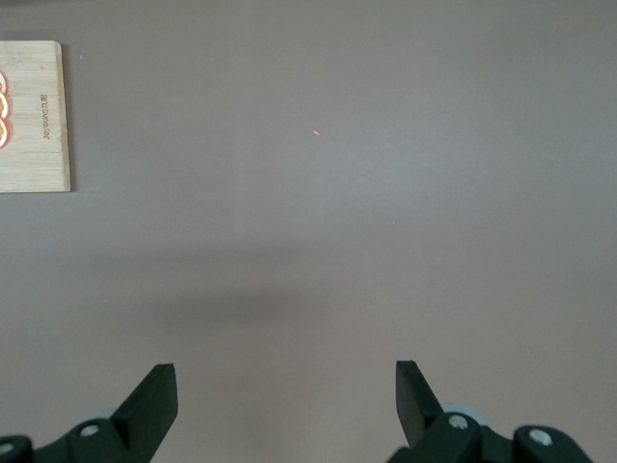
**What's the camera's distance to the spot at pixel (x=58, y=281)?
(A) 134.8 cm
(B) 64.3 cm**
(B)

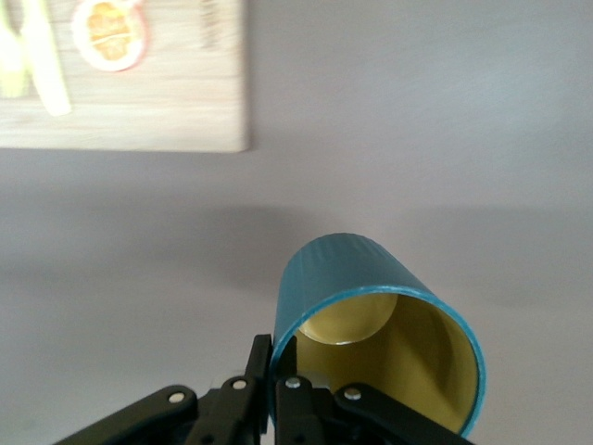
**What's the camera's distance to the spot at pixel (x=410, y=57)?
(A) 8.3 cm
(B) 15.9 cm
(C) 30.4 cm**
(C)

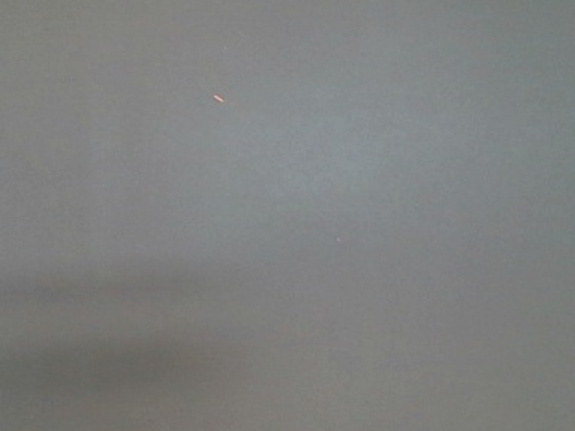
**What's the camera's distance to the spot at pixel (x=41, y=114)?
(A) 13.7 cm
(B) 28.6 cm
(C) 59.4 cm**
(C)

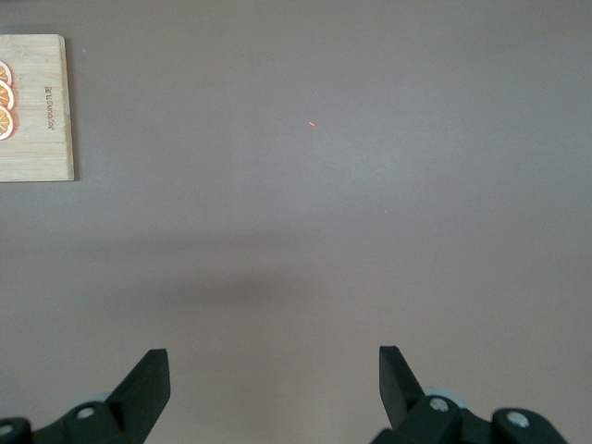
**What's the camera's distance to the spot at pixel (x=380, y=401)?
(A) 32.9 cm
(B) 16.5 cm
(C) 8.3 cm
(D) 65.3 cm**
(D)

